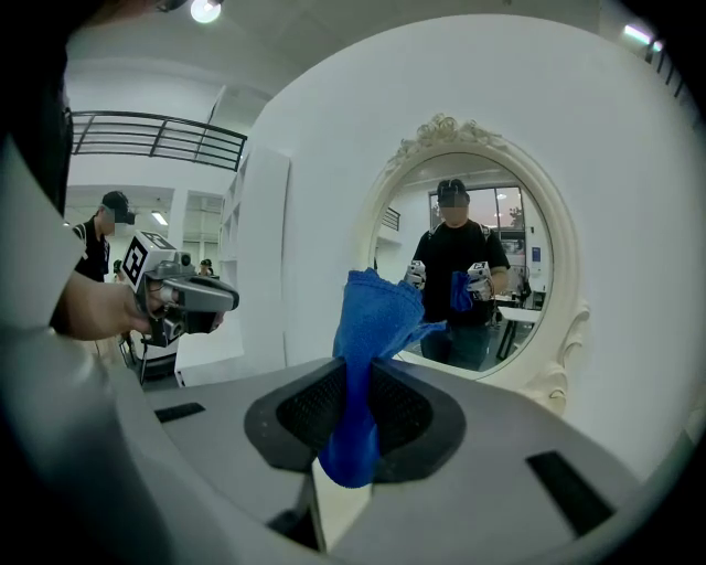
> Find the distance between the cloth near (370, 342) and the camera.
About 10.4 cm.
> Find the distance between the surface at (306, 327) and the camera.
About 79.3 cm.
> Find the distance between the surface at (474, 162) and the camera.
About 30.8 cm.
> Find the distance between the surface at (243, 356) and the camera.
About 76.3 cm.
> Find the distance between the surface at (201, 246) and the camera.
About 282.3 cm.
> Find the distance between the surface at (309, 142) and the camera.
About 78.9 cm.
